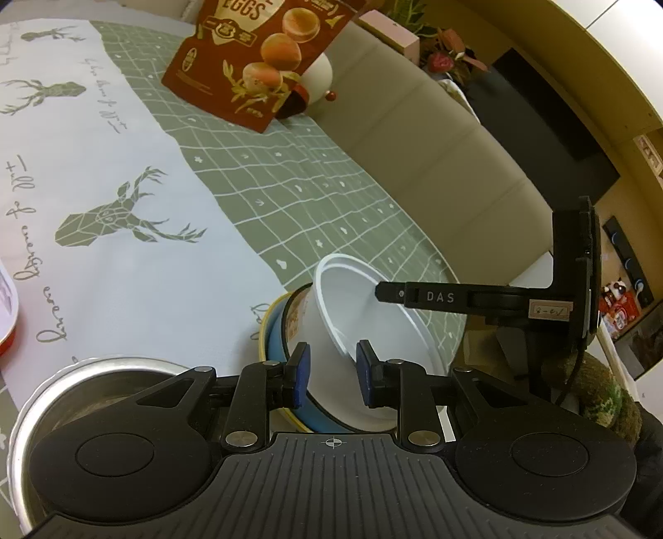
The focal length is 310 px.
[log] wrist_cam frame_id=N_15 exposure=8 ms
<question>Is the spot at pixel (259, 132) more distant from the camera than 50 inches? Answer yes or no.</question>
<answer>no</answer>
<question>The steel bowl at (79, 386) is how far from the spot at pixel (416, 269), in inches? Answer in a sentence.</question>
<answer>Taking depth into account, the spot at pixel (416, 269) and the steel bowl at (79, 386) are 22.6 inches apart.</answer>
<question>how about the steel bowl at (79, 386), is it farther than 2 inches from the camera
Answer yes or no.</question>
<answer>yes</answer>
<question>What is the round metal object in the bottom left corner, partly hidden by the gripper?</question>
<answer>A steel bowl</answer>
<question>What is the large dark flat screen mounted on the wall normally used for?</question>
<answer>Watching TV shows and films</answer>
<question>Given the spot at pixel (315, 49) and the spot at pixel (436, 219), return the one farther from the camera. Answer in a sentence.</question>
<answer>Checking the spot at pixel (315, 49) against the spot at pixel (436, 219), the farther from the camera turns out to be the spot at pixel (436, 219).</answer>
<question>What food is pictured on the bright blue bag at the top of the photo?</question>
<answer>The bag at the top is brown rather than bright blue, and it pictures round, golden-brown egg-like food.</answer>
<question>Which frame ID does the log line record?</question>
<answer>The log line records the frame ID N_15.</answer>
